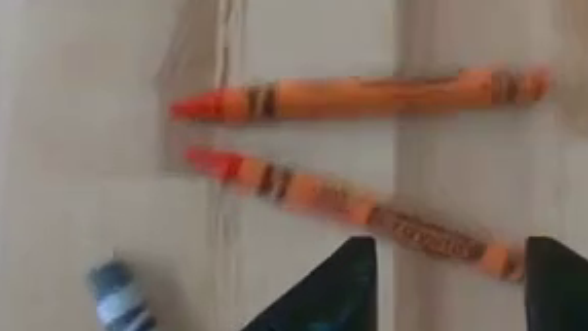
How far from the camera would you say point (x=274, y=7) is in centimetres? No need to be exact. 17 centimetres
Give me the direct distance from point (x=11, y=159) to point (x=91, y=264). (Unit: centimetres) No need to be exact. 3 centimetres
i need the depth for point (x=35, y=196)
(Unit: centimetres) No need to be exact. 16 centimetres
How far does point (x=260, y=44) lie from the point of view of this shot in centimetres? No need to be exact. 17 centimetres
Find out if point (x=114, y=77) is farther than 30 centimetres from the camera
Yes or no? no
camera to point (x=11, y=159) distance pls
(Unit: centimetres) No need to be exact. 16 centimetres
